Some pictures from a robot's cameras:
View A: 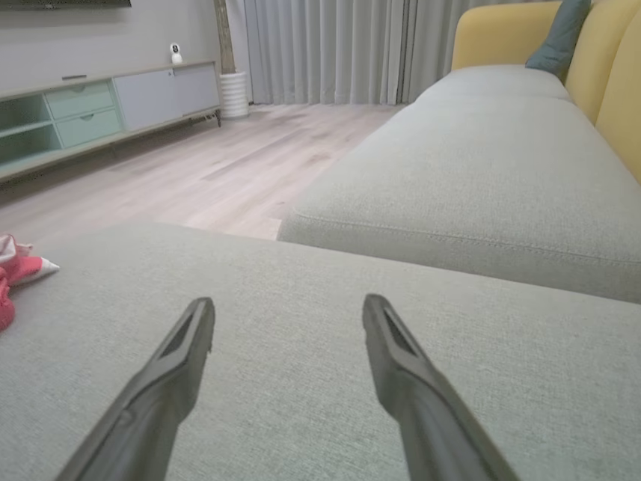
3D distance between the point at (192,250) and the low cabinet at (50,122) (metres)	2.01
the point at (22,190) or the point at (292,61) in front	point at (22,190)
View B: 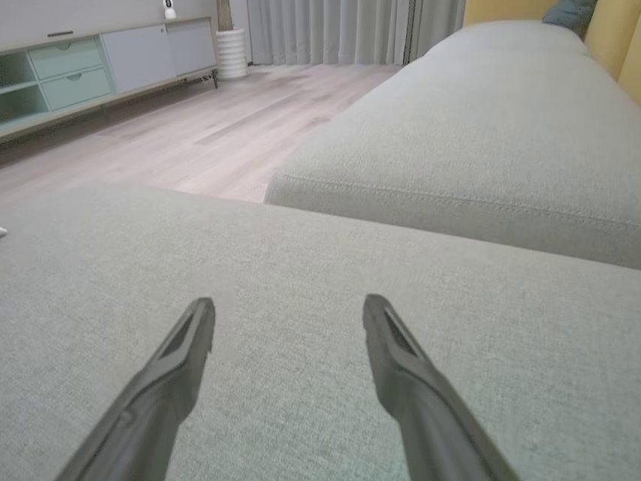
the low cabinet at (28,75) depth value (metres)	1.74
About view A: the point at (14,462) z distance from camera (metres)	0.19
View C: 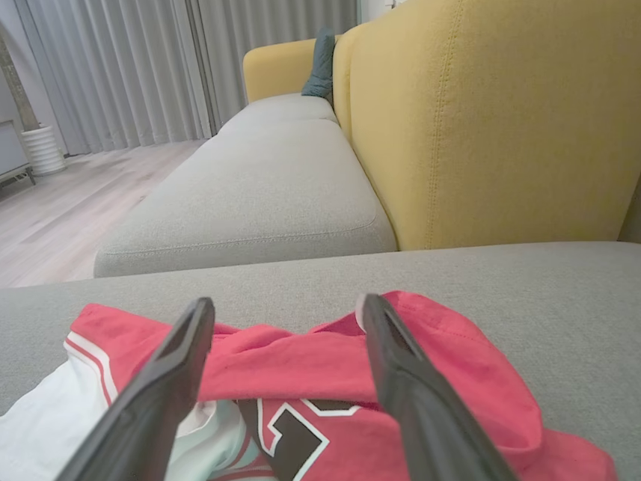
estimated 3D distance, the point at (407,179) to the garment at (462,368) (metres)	0.42
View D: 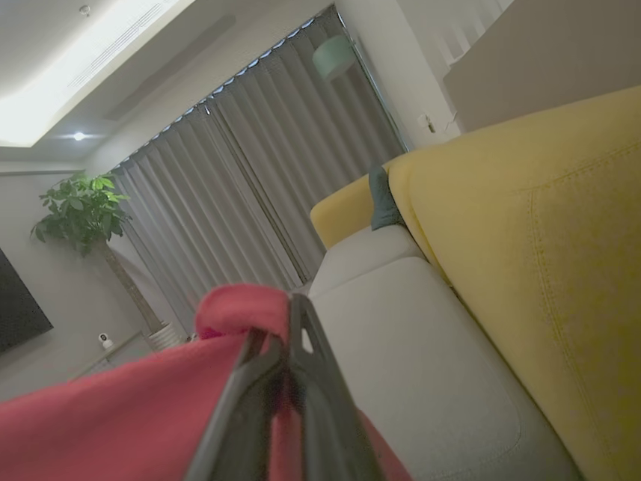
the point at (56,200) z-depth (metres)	3.04
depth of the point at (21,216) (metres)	2.83
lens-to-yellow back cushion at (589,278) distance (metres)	0.37
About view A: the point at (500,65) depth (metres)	2.29
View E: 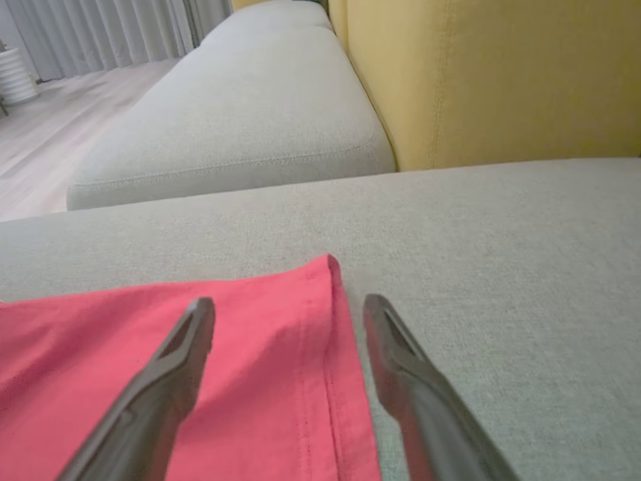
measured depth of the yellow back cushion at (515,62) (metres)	0.45
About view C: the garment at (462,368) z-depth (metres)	0.23
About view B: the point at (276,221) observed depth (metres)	0.35
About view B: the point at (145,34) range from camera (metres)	2.29
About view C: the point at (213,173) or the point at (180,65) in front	point at (213,173)
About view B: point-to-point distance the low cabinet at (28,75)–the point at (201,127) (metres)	0.87
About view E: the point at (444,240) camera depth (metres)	0.29
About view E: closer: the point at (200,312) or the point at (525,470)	point at (200,312)
